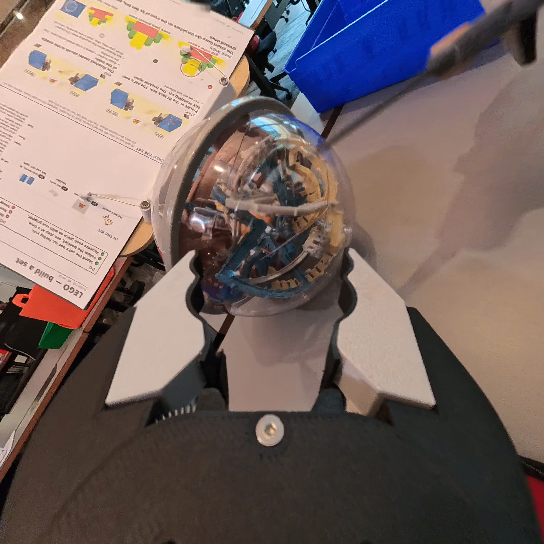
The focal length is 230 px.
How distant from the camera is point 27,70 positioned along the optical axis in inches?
12.33

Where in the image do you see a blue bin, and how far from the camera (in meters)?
[368,59], 0.330 meters

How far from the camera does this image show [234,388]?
11.69 inches

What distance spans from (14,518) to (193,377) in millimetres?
38

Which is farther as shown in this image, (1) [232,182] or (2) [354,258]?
(1) [232,182]

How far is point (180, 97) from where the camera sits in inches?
12.25

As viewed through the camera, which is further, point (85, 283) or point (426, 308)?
point (85, 283)

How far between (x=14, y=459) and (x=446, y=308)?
6.622 ft

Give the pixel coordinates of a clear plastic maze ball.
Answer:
(253, 206)

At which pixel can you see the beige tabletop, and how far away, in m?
[456, 235], 0.209 m

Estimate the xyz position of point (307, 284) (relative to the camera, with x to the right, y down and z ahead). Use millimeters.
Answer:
(28, 10, 179)

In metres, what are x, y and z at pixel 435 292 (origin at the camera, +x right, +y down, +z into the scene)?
(0.143, 0.018, 0.200)

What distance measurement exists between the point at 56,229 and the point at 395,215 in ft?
1.342

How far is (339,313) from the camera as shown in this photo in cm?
24.9

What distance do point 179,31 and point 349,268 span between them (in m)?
0.435

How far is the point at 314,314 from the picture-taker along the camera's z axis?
269 millimetres

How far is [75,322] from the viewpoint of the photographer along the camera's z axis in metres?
1.320

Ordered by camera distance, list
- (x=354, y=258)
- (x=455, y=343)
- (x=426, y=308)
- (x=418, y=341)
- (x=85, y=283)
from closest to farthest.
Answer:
(x=418, y=341) → (x=354, y=258) → (x=455, y=343) → (x=426, y=308) → (x=85, y=283)

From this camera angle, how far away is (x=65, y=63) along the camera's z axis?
315 millimetres

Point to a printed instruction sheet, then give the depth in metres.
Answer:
(97, 132), 0.302 metres

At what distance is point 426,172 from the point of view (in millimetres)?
254
